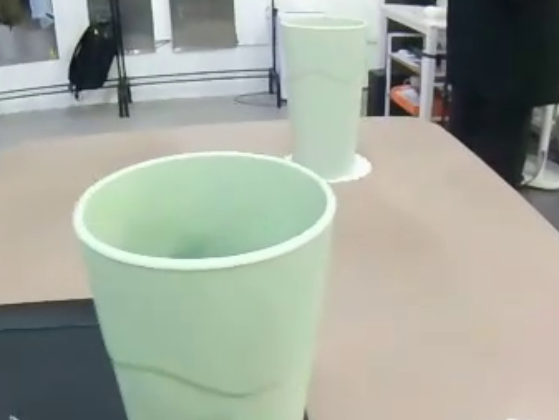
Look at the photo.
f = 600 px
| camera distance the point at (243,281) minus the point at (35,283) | -0.276 meters |
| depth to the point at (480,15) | 1.909 meters |
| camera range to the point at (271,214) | 0.228 meters |
